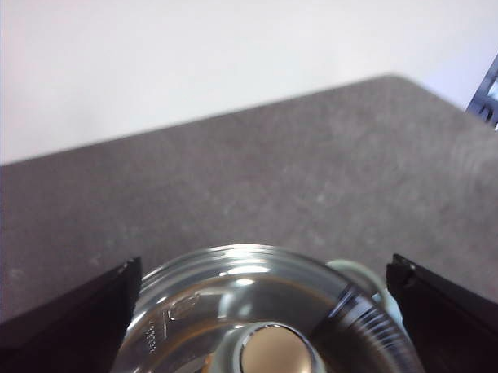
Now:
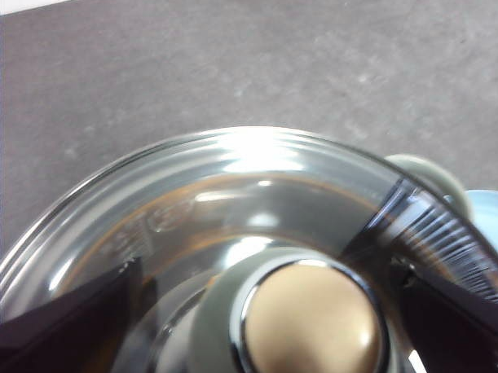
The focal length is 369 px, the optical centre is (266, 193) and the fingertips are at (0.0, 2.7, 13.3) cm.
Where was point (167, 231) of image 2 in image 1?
[178, 320]
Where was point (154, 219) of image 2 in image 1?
[172, 310]
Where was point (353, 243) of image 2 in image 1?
[317, 329]
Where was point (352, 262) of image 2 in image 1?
[317, 344]
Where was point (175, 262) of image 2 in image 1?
[180, 346]
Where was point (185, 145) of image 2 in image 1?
[196, 259]
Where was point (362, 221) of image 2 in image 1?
[323, 313]
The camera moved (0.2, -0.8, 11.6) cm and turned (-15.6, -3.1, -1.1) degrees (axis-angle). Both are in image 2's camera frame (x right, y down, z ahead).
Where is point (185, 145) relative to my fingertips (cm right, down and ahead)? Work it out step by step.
Same point in image 1: (196, 259)
Lens distortion: small
Without the rotation = (196, 259) rotated by (15.6, 3.1, 1.1) degrees = (217, 156)
Disparity in x = 217 − 185 = 32 px
Pixels from centre = 217 − 266 = -49 px
Depth = (focal length × move right − pixels from centre × move ahead) / disparity = (369 × 0.2 − (-49) × 11.6) / 32 = (73.8 − (-568.4)) / 32 = 642.2 / 32 = 20.1 cm
Right of the camera = (x − centre x) × depth / focal length = (185 − 266) × 20.1 / 369 = -4.4 cm
Down from the camera = (y − centre y) × depth / focal length = (145 − 193) × 20.1 / 369 = -2.6 cm
From the fingertips = (right, down, depth) − fingertips = (-4.4, -2.6, 20.1) − (0.0, 2.7, 13.3) = (-4.4, -5.3, 6.8) cm
Would closing now pinch that exact spot? no
